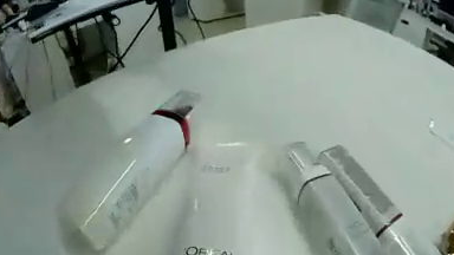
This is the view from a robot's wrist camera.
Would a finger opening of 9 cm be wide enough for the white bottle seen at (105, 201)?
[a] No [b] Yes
[b]
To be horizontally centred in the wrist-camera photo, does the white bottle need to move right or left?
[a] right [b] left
[a]
